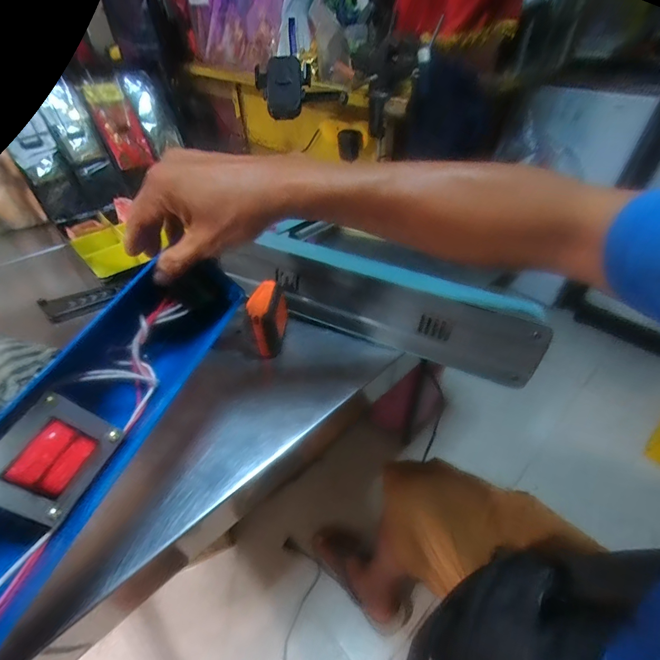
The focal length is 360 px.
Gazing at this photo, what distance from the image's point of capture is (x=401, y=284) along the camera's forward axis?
41.2cm

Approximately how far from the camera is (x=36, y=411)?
234 mm

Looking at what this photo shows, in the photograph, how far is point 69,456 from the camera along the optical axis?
0.241m

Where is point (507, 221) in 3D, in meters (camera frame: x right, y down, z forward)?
(0.131, -0.080, 0.263)

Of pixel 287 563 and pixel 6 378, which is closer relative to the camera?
pixel 6 378

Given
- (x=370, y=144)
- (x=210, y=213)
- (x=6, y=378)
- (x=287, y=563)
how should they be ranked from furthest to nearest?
(x=287, y=563), (x=370, y=144), (x=6, y=378), (x=210, y=213)

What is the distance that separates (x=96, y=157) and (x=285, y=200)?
602 millimetres

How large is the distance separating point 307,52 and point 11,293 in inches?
32.10

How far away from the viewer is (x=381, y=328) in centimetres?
46.3

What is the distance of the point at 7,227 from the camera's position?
2.303ft

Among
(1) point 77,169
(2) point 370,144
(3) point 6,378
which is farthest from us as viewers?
(2) point 370,144

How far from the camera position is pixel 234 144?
120.1cm

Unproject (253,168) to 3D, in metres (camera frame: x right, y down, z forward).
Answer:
(-0.054, -0.115, 0.256)

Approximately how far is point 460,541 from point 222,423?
36.7 centimetres

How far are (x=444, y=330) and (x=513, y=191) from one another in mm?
192

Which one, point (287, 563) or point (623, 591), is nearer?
point (623, 591)

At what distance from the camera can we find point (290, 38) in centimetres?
78.4

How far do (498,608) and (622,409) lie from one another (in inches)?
50.06

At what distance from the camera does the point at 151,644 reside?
81.9cm

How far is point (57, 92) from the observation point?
599 mm

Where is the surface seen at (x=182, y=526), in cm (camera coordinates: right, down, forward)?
(-12.6, 16.9, 30.7)

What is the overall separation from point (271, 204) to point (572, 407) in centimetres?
145.1
